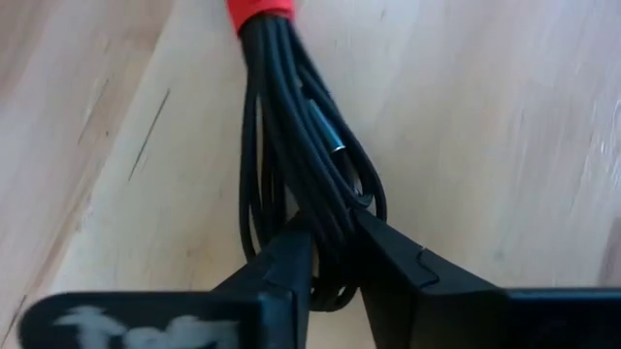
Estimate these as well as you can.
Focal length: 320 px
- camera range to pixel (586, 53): 10.3 cm
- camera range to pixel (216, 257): 9.7 cm
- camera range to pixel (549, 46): 10.3 cm
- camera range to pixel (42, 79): 10.4 cm
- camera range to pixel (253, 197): 9.2 cm
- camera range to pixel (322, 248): 8.6 cm
